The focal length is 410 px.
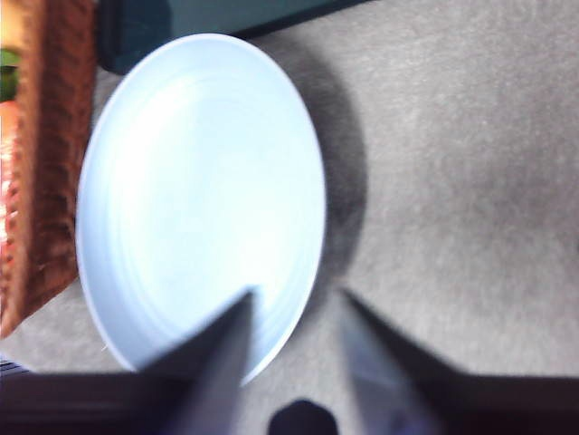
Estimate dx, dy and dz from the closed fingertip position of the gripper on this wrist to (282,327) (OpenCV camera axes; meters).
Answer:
(-0.008, 0.026, 0.080)

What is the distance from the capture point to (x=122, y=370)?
30.2cm

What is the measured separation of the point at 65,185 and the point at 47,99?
5.8 centimetres

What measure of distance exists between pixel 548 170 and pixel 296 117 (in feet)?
0.376

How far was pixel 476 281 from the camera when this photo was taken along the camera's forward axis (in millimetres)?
170

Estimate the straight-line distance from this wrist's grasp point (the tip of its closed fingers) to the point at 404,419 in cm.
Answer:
5.3

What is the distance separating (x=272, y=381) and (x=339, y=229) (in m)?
0.093

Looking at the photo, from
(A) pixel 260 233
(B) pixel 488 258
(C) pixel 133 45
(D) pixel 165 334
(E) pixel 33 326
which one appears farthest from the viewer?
(E) pixel 33 326

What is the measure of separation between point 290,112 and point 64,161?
17.5 centimetres

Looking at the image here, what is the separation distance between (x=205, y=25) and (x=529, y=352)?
24.8cm

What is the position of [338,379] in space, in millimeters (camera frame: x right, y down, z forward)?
(21, 81, 203)

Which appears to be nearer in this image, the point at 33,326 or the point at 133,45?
the point at 133,45

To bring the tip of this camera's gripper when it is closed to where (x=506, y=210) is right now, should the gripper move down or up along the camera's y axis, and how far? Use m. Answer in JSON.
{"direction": "up", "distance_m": 0.032}

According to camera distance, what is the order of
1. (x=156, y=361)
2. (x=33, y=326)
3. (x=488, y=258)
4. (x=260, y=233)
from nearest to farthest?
(x=156, y=361) < (x=488, y=258) < (x=260, y=233) < (x=33, y=326)

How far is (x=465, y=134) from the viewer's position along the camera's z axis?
0.174 meters

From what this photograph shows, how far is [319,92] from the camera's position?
21.8 centimetres

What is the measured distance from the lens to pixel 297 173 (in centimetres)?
21.3

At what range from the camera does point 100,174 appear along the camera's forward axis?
0.266 m

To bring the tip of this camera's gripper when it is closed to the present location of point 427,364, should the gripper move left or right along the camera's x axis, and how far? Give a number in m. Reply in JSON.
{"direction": "right", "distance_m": 0.026}

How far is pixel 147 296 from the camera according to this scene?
25.9cm

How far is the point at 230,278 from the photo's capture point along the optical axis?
0.237 meters

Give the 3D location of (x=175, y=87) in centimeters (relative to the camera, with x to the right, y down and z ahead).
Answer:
(-7.3, -7.8, 24.6)

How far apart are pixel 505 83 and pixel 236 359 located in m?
0.150

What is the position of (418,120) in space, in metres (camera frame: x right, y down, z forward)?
(0.055, -0.044, 0.186)

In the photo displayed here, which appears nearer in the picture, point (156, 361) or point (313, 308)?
point (156, 361)

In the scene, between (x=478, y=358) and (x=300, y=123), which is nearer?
(x=478, y=358)

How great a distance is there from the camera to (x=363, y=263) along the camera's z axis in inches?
7.81
